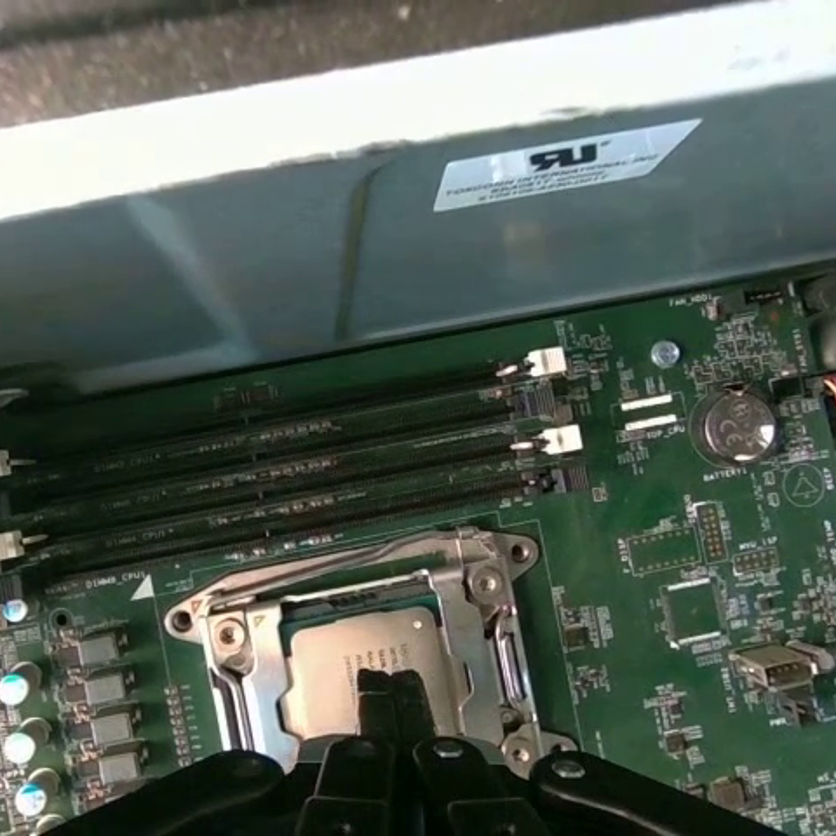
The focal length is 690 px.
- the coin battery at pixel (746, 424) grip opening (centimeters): 2
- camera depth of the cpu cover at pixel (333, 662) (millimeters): 179
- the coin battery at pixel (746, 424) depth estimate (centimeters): 19
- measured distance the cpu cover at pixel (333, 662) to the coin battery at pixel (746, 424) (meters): 0.13
